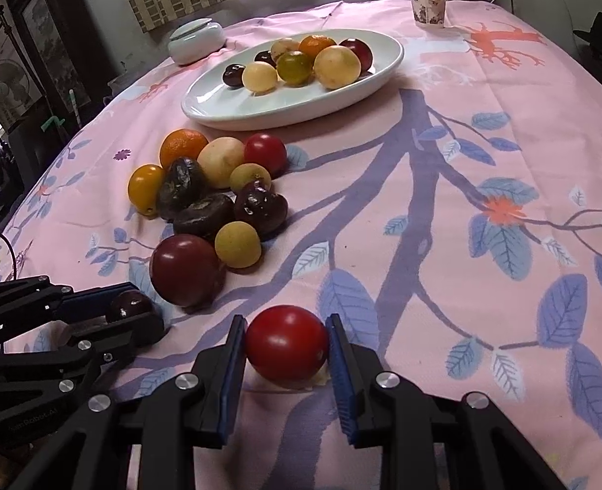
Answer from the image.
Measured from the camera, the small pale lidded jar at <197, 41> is 52.9cm away.
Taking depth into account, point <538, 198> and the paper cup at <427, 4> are 42.1cm apart.
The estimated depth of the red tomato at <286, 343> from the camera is 10.0cm.
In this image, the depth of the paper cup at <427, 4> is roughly 34.7cm.
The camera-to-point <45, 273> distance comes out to 22.6cm.
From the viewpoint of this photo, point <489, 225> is 14.5cm away.
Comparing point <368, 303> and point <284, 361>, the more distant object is point <368, 303>.
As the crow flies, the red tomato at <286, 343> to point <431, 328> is 6.8cm.
